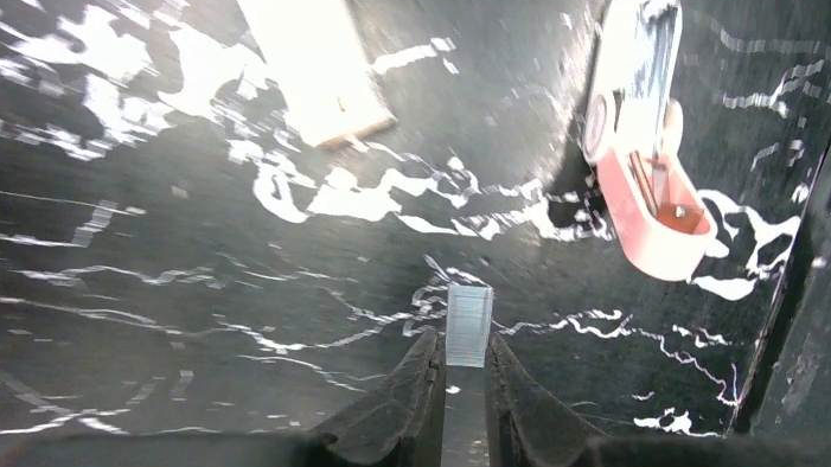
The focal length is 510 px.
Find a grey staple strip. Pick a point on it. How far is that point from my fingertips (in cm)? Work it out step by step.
Where the fingertips would meet: at (463, 342), depth ≈ 14.9 cm
Grey staple strip: at (468, 299), depth ≈ 16.1 cm
Ahead = object depth − fingertip depth = 16.1 − 14.9 = 1.2 cm
Right of the fingertips ≈ 0.1 cm
Down from the fingertips ≈ -1.2 cm
Straight-line distance = √(ahead² + right² + down²) = √(1.2² + 0.1² + (-1.2)²) = 1.7 cm
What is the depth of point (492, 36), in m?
0.187
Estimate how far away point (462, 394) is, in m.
0.214
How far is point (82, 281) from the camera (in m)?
0.191
